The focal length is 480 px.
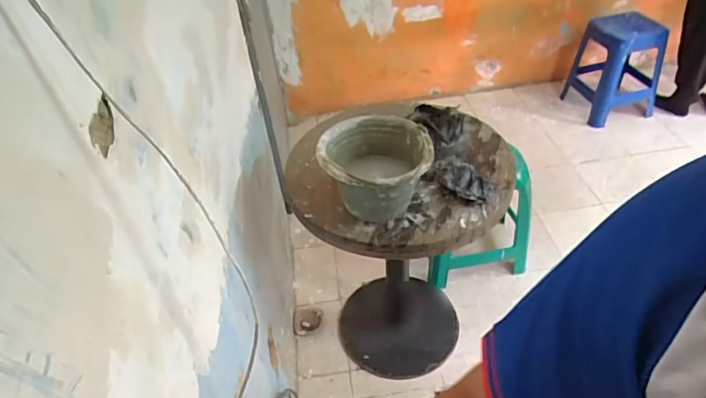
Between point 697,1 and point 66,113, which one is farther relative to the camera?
point 697,1

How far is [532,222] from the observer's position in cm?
174.8

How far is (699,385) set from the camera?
0.199m

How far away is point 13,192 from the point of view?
35.7cm

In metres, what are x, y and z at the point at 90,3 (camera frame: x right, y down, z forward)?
(-0.282, -0.211, 0.514)

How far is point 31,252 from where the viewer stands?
1.206 feet

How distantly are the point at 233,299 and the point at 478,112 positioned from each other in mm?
2216

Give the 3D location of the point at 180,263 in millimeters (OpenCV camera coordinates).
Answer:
(-256, 97, 711)

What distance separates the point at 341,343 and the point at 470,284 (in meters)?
0.529

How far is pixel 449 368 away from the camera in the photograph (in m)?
1.581

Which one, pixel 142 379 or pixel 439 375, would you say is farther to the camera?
pixel 439 375

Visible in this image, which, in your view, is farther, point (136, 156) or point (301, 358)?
point (301, 358)

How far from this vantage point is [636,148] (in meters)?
2.401

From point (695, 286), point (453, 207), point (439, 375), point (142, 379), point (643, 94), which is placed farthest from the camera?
point (643, 94)

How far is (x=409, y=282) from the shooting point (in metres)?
1.809

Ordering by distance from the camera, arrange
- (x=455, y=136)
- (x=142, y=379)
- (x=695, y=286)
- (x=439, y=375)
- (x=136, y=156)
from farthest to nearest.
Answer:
(x=439, y=375), (x=455, y=136), (x=136, y=156), (x=142, y=379), (x=695, y=286)

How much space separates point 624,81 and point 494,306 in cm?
144.8

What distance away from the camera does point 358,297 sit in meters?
1.820

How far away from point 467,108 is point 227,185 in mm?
2045

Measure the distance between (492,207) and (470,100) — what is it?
1861mm

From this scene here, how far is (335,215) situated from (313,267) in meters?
1.015

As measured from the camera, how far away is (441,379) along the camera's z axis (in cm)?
155.3

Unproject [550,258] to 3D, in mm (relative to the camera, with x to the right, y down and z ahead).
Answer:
(751, 227, 1815)
